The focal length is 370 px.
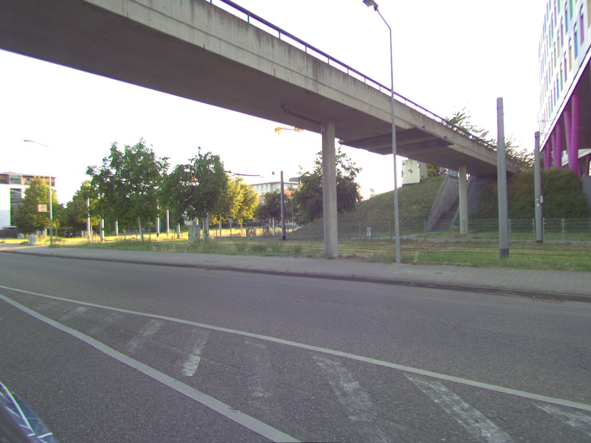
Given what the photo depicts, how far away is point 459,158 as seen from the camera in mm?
26610

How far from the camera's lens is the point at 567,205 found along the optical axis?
29047 mm

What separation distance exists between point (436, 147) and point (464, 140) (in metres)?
3.88

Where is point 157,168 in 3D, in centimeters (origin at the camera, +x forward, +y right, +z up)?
(2811, -1040, 385)

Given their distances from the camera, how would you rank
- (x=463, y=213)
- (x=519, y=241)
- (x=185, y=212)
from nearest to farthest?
(x=519, y=241)
(x=185, y=212)
(x=463, y=213)

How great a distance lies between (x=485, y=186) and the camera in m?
36.5

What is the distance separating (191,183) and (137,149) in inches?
293

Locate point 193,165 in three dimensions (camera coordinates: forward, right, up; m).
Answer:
(22.82, -6.22, 3.31)

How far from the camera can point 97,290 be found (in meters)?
8.97

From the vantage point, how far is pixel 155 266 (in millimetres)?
15591

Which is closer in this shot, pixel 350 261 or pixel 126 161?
pixel 350 261

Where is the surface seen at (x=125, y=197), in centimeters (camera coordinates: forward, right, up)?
(2933, -1326, 182)

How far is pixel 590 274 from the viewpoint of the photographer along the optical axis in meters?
9.12

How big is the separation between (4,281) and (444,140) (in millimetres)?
20510

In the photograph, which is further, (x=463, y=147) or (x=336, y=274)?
(x=463, y=147)

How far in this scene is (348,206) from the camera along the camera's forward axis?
33607 mm

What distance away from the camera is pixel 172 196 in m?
23.6

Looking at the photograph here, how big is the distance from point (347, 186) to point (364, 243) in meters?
6.44

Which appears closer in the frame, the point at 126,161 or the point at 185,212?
the point at 185,212

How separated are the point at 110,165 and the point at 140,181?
2.66 m

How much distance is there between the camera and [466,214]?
29.7 meters

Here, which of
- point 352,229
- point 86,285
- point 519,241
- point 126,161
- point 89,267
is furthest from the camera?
point 352,229

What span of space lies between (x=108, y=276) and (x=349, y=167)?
79.0 ft
